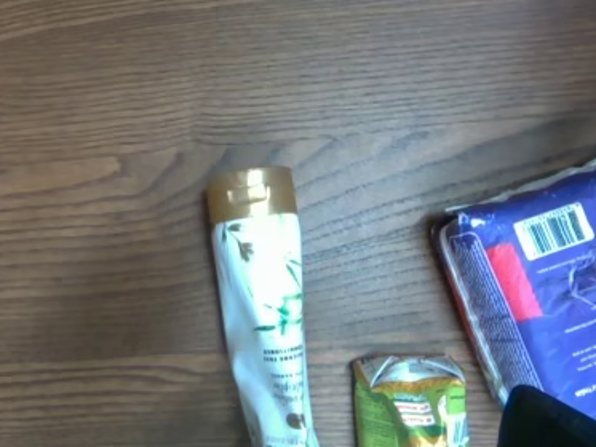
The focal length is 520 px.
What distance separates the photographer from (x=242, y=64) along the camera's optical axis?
0.320 m

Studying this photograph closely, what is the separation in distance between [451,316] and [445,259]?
4.1 cm

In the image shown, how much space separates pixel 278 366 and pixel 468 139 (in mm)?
177

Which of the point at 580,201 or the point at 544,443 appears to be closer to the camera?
the point at 544,443

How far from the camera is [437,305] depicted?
1.042 ft

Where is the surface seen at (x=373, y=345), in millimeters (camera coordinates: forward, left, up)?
(313, -43, -72)

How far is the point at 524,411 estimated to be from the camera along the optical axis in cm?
8.7

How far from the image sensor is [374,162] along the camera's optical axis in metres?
0.321

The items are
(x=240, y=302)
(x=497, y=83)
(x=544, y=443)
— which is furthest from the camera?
(x=497, y=83)

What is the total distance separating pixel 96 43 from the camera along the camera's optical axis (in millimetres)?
313

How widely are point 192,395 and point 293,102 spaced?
0.186m

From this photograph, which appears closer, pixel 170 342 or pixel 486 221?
pixel 486 221

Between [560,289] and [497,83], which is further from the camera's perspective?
[497,83]

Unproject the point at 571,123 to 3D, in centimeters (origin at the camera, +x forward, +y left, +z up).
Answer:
(33.3, -15.8, 5.9)

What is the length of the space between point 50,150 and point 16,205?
40mm

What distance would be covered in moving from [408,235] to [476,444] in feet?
0.744

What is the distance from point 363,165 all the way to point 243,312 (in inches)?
4.64

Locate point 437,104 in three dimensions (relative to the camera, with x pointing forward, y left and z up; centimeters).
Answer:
(32.7, -8.1, 7.1)

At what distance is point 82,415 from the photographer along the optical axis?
29.5 cm

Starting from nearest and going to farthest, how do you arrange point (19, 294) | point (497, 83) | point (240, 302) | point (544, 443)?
1. point (544, 443)
2. point (240, 302)
3. point (19, 294)
4. point (497, 83)

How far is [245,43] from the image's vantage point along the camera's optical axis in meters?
0.321

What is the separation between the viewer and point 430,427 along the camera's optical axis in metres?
0.263

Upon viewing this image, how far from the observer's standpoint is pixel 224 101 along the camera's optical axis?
0.317 m
